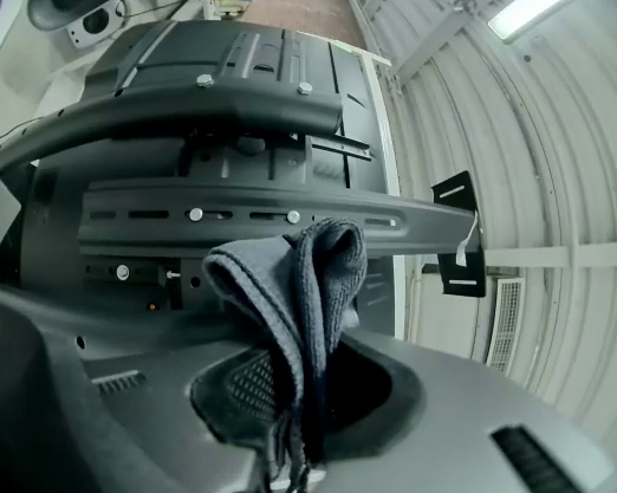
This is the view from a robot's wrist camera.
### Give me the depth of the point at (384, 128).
From where the picture was taken, the point at (384, 128) is about 54.0 centimetres away.

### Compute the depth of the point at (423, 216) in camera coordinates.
From where the picture was taken, the point at (423, 216) is about 21.0 centimetres away.

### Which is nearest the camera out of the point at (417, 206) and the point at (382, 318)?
Measured from the camera, the closer of the point at (417, 206) and the point at (382, 318) is the point at (417, 206).

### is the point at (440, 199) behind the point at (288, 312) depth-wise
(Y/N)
Y

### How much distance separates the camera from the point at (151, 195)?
The point at (151, 195) lies at roughly 12.9 centimetres from the camera.

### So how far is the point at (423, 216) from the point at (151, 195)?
The point at (423, 216) and the point at (151, 195) are 30.7 centimetres apart.

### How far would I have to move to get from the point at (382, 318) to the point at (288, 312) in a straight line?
distance from the point at (382, 318) to the point at (288, 312) is roughly 31.8 centimetres

